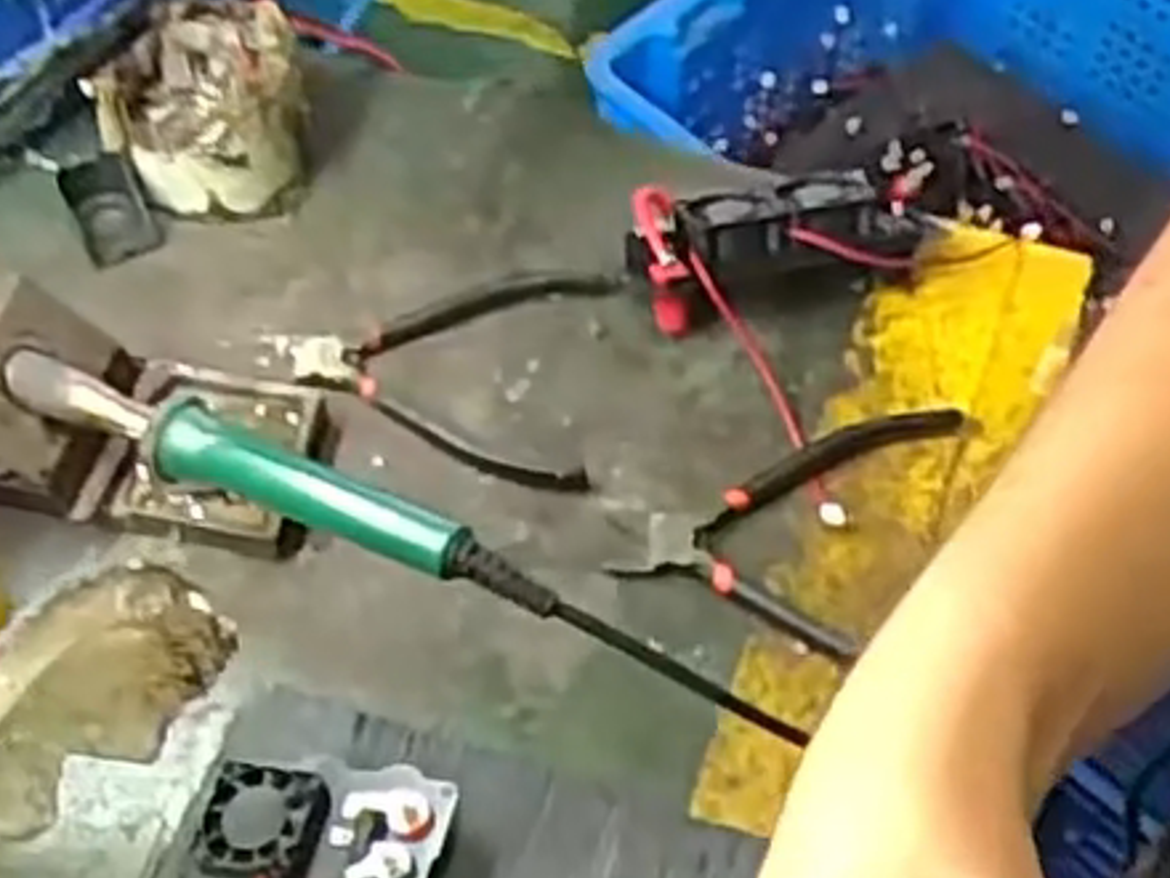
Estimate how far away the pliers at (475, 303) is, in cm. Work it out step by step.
Edges: (262, 341), (623, 285)
Real span parallel to the image plane ≈ 15.6 cm
Span in pixels = sqrt((623 - 262)^2 + (341 - 285)^2) = 365 px
Focal length ≈ 1650 px
Distance from the camera = focal length * real span / span in pixels = 1650 * 15.6 / 365 = 70.5 cm
